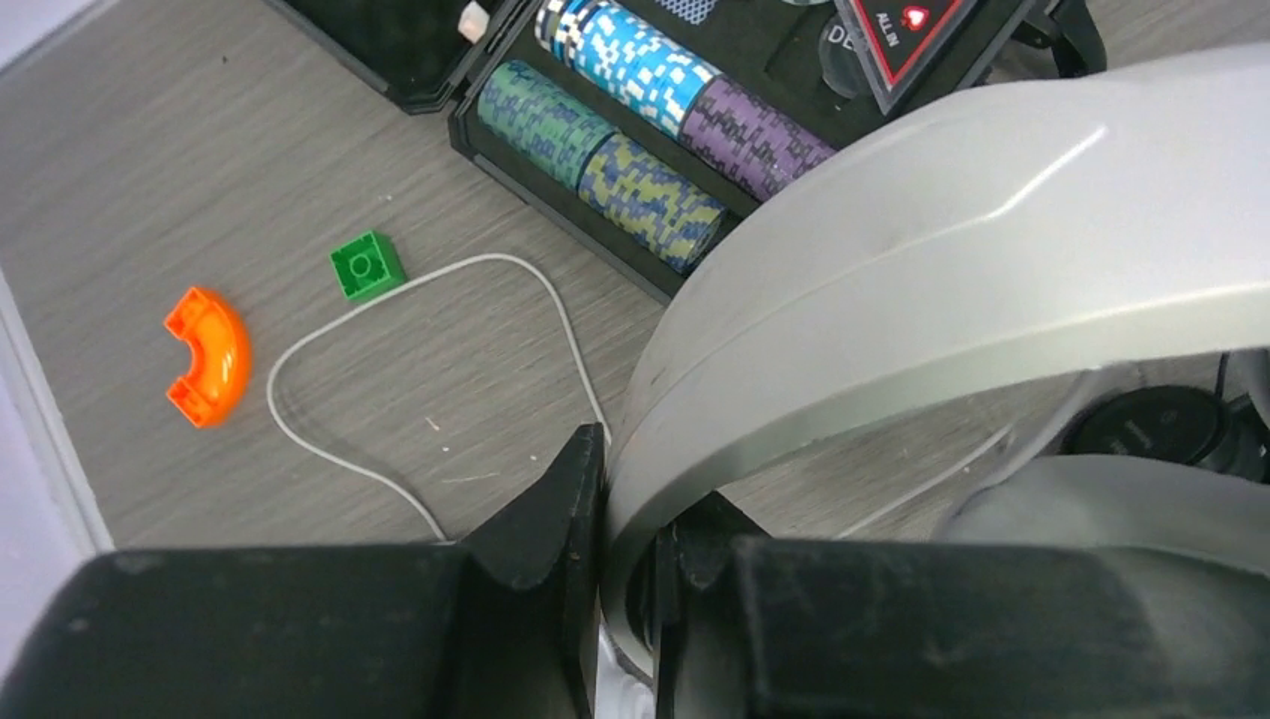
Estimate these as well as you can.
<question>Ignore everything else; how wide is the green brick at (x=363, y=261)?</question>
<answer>roughly 1.5 in</answer>
